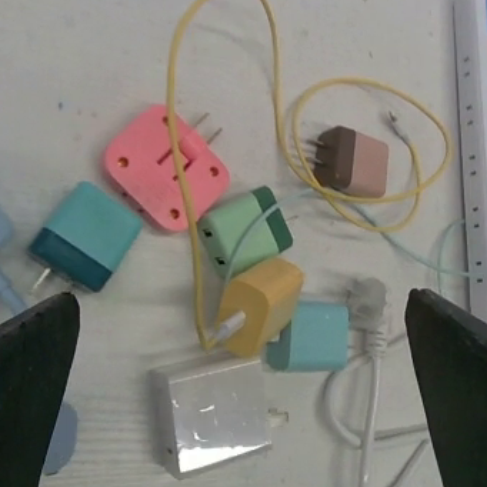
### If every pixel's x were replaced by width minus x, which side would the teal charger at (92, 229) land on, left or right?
right

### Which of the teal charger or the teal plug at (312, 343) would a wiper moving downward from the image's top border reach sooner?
the teal charger

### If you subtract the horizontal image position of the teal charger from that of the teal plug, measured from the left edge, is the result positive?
yes

